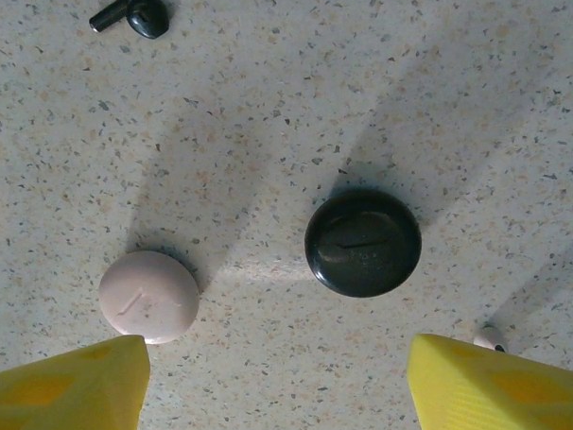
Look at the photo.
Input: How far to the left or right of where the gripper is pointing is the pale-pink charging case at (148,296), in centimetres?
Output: It's 5.9 centimetres left.
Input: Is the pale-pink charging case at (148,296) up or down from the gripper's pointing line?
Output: Move down.
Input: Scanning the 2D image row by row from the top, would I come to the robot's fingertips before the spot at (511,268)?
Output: No.
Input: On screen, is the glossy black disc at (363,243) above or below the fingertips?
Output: The glossy black disc at (363,243) appears above the fingertips in the image.
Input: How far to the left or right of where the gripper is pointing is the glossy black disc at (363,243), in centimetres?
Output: It's 3.6 centimetres right.
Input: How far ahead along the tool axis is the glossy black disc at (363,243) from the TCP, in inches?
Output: I'd say 2.5 inches.
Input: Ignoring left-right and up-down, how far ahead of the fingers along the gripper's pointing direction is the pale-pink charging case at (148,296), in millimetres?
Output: 70 millimetres more.
